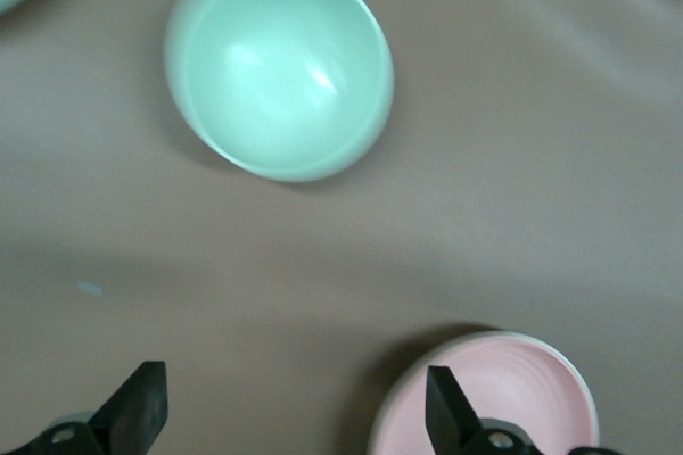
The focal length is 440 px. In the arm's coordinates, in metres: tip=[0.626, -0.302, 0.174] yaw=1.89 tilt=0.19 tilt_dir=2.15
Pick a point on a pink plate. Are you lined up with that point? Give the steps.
Pink plate: at (515, 379)
Spot straight below the gripper: (268, 296)
Offset right in the picture: about 0.197 m
Offset up in the picture: about -0.077 m
Picture right, in the arm's axes = (cos(yaw), sin(yaw)) = (cos(1.89), sin(1.89)) = (-0.314, 0.949)
Picture up, in the arm's axes = (-sin(yaw), cos(yaw)) = (-0.949, -0.314)
Move = offset right * picture right + offset up * picture up = 0.197 * (-0.314, 0.949) + (-0.077) * (-0.949, -0.314) = (0.011, 0.211) m
Target = tip + move = (0.626, -0.302) + (0.011, 0.211) = (0.637, -0.091) m
Length of the move = sqrt(0.011^2 + 0.211^2) = 0.211 m
Lined up (within 0.02 m)? 0.211 >= 0.02, so no
